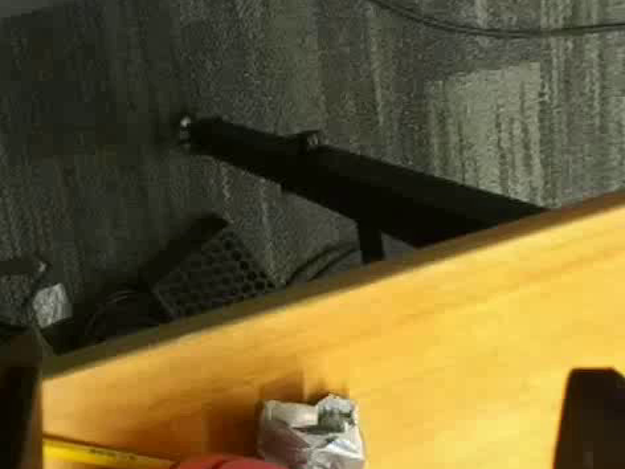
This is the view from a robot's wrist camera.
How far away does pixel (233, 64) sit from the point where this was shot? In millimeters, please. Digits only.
1381
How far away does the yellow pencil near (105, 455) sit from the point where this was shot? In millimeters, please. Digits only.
395
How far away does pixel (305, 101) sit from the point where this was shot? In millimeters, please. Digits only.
1429
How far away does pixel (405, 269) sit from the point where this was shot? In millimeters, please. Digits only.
432
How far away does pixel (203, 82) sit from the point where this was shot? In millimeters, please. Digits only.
1373
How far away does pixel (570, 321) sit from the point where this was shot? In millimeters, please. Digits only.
462
